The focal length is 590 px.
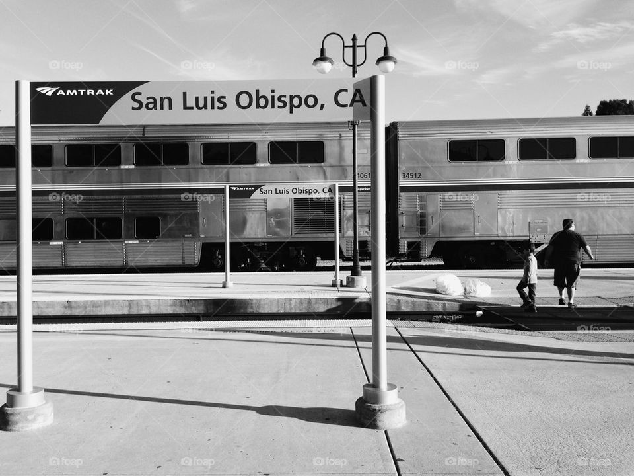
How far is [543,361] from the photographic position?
611 centimetres

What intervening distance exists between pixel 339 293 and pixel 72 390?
6022 mm

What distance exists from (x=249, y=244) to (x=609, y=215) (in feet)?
33.7

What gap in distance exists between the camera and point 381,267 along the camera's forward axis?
14.0 feet

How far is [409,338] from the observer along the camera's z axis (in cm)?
730

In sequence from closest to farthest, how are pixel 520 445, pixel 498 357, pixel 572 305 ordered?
pixel 520 445 → pixel 498 357 → pixel 572 305

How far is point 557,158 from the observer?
16531 mm

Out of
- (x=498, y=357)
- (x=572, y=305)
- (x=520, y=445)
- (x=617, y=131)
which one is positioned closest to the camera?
(x=520, y=445)

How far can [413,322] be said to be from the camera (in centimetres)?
858

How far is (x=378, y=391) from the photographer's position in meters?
4.21

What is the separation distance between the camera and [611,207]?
16.5 metres

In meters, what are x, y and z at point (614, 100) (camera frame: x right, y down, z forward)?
(25.19, -11.60, 49.53)

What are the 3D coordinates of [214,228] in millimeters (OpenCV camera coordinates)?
(-2894, -272, 16594)

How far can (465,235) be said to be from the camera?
16.7 m

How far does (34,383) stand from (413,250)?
41.8 ft

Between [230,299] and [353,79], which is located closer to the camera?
[353,79]

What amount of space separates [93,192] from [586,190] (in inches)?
550

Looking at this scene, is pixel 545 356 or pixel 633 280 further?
pixel 633 280

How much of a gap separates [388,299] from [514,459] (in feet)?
21.4

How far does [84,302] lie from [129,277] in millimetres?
4763

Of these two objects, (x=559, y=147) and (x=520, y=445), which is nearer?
(x=520, y=445)

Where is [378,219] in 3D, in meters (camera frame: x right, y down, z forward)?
(0.45, -0.14, 4.28)

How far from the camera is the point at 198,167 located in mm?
16734
